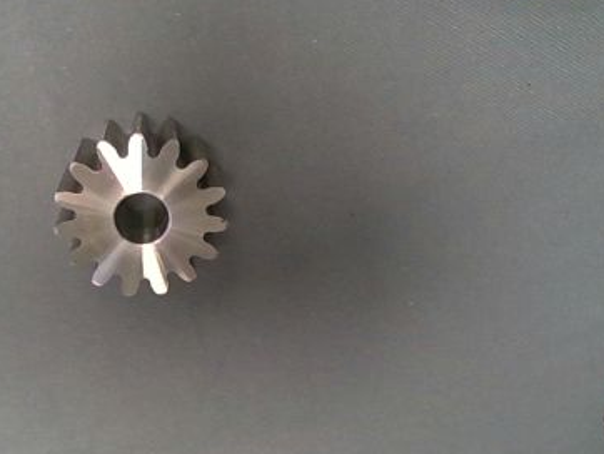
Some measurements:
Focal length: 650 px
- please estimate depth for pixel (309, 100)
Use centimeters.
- 22.4 cm
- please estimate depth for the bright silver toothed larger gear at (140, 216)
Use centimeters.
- 19.7 cm
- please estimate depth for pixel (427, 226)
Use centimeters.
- 25.1 cm
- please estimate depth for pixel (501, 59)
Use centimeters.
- 23.3 cm
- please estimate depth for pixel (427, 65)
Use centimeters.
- 22.8 cm
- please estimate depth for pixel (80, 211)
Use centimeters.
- 18.8 cm
